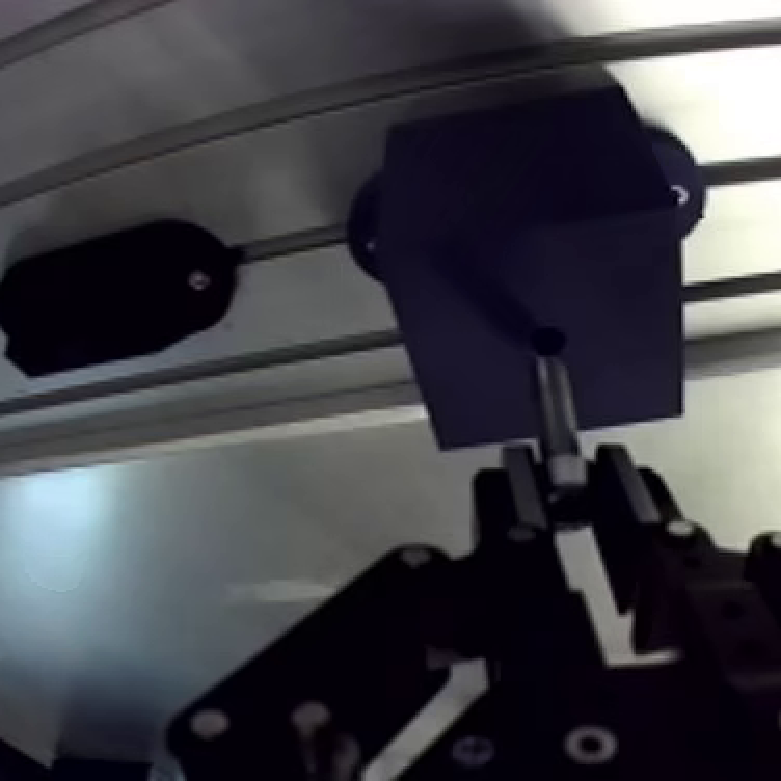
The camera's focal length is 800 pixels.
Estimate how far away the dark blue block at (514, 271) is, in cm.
20.1
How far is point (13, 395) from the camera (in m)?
0.329
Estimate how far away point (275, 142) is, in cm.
24.3
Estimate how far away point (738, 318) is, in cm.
28.9
